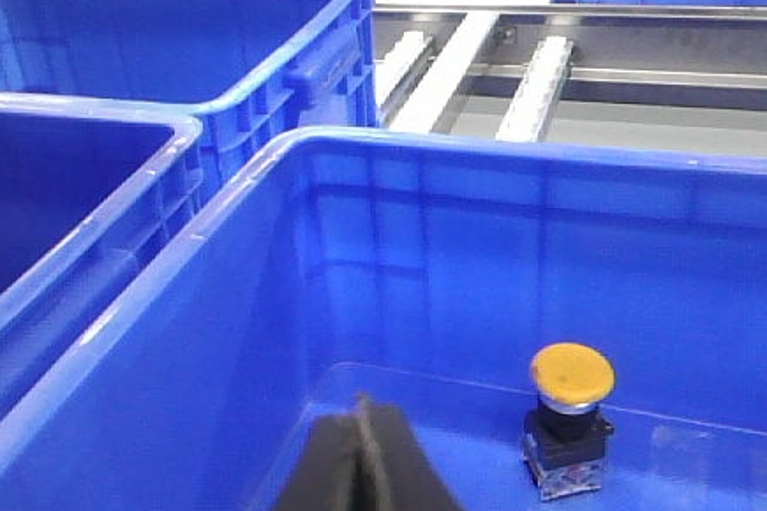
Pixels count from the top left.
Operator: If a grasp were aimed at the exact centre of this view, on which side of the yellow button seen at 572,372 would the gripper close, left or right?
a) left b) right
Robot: a
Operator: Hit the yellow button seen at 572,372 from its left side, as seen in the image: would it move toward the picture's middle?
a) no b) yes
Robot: a
